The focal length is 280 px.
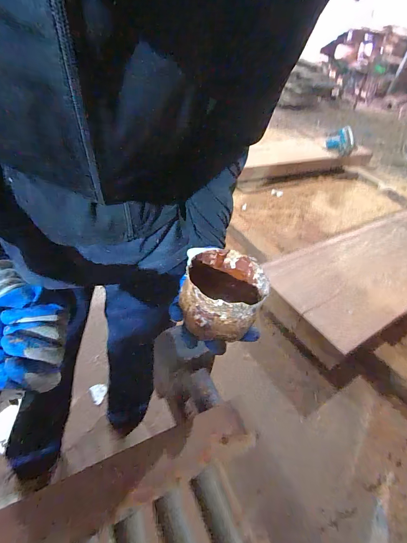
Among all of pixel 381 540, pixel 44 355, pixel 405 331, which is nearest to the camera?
pixel 44 355

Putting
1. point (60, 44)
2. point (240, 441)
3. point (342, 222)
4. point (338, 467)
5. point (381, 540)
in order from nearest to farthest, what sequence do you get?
point (60, 44), point (240, 441), point (381, 540), point (338, 467), point (342, 222)

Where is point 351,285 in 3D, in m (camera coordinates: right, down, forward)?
(0.721, 0.065, 1.387)

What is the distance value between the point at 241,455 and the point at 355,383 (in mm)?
1062

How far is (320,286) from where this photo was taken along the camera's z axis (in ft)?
4.491

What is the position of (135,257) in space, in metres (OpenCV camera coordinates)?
(-0.106, -0.022, 0.428)

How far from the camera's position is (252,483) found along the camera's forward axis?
0.308m

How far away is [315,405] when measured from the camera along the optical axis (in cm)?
114.5

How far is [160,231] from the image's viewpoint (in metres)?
0.413

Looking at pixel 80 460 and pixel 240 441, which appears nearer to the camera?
pixel 240 441

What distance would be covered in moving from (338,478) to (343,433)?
0.508 ft

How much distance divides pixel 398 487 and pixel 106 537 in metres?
1.101

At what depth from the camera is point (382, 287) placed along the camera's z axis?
1373mm

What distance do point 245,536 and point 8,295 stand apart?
33.6 centimetres

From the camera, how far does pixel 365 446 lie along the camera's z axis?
3.370ft

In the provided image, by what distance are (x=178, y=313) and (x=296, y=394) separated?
105.2 cm

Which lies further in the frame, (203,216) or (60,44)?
(203,216)

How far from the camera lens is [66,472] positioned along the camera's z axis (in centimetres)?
85.0

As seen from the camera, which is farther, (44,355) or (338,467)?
(338,467)

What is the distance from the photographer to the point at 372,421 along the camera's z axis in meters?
1.090

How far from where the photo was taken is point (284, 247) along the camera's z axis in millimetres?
1939

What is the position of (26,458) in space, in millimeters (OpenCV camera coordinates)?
(-479, 503, 735)

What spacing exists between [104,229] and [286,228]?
6.375ft
